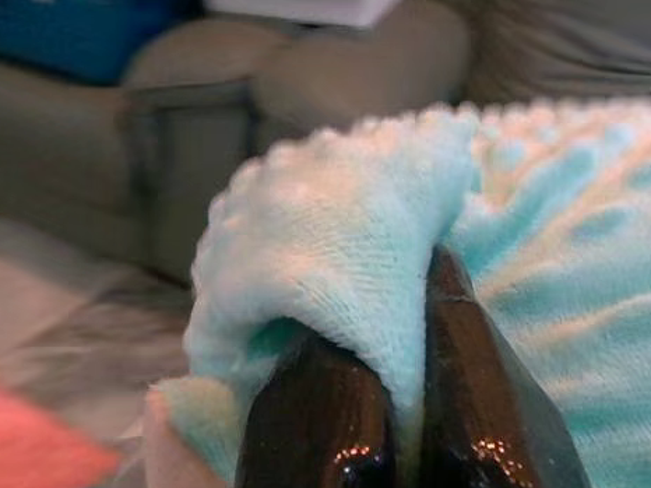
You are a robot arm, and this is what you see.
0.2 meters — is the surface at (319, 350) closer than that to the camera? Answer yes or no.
yes

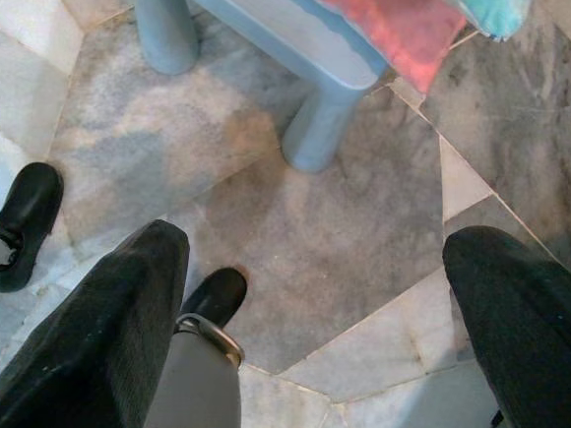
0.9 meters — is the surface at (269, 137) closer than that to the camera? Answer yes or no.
yes

